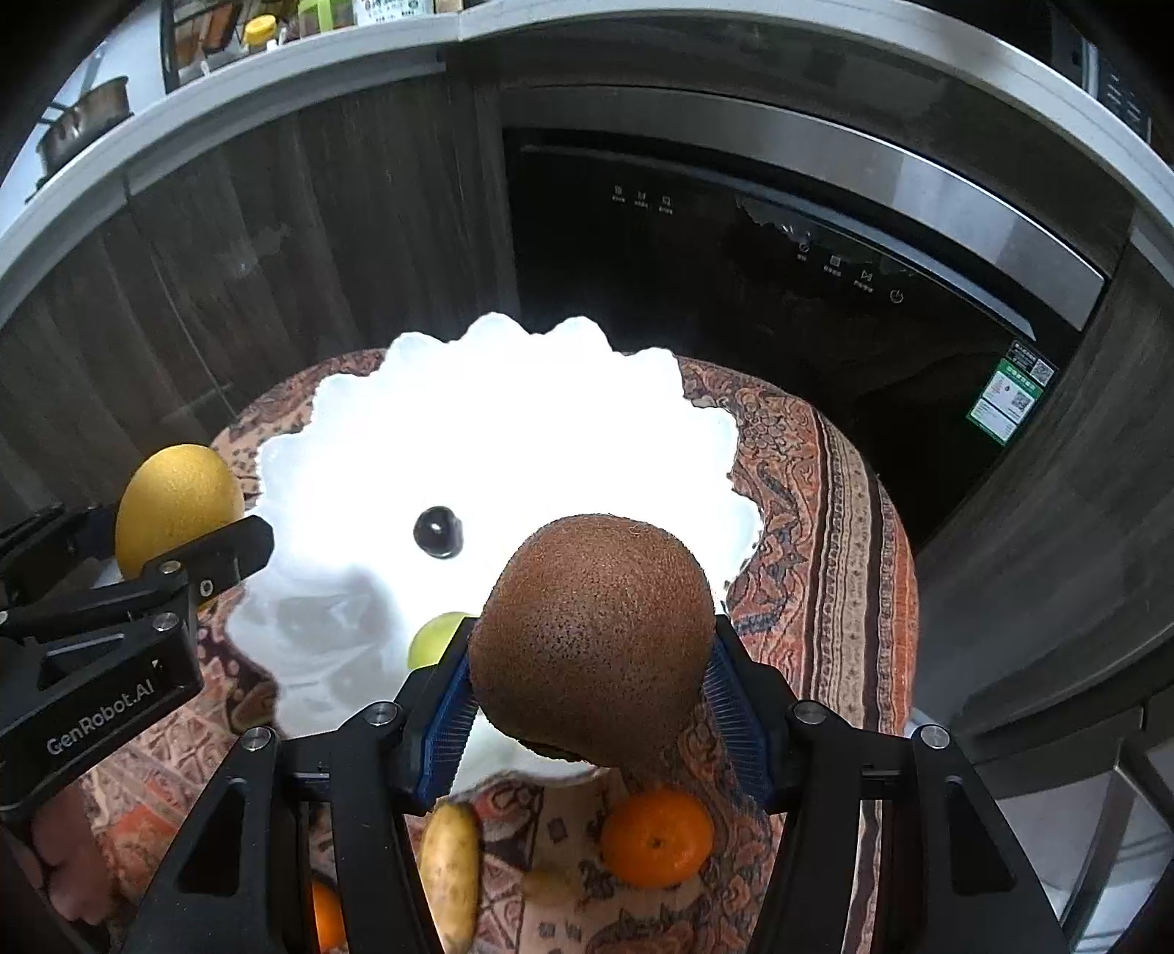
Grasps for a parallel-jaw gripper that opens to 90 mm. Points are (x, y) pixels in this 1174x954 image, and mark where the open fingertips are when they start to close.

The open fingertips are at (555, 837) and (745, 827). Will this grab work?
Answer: Yes

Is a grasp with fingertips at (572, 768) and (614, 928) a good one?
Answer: No

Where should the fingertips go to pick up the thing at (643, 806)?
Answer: [[592, 881], [710, 787]]

